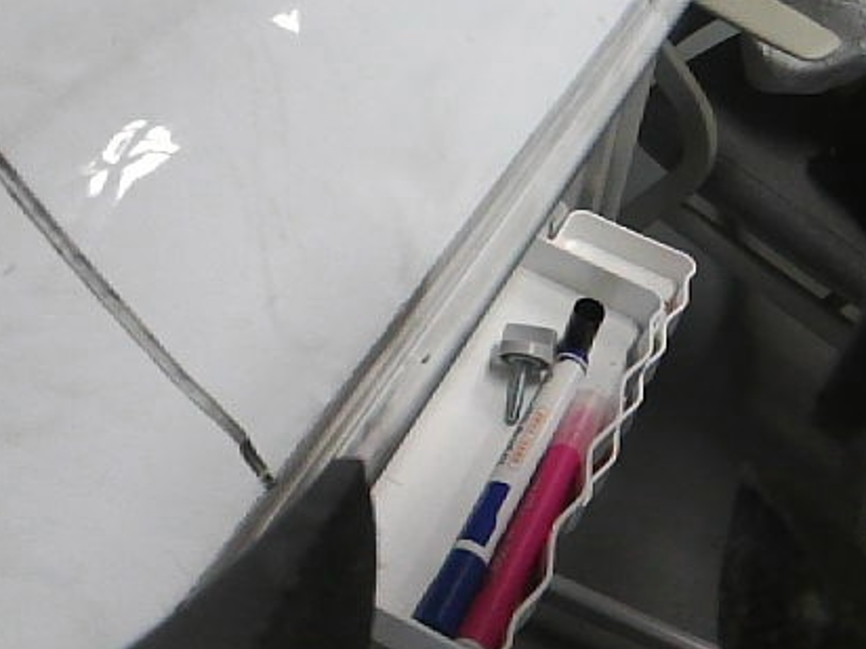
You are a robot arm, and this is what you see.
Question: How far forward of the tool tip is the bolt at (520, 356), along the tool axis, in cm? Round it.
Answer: About 33 centimetres.

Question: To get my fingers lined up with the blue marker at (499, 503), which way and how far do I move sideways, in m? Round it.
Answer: 0.02 metres left.

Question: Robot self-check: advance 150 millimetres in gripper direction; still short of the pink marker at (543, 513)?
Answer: Yep.

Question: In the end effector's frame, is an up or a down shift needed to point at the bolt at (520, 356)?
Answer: Down.

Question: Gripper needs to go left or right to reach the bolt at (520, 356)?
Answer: Left.

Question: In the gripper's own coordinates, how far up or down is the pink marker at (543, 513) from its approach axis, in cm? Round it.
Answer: 18 centimetres down.

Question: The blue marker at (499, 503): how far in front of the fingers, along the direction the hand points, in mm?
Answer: About 258 millimetres.

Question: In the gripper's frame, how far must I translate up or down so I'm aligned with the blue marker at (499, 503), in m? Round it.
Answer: 0.17 metres down.

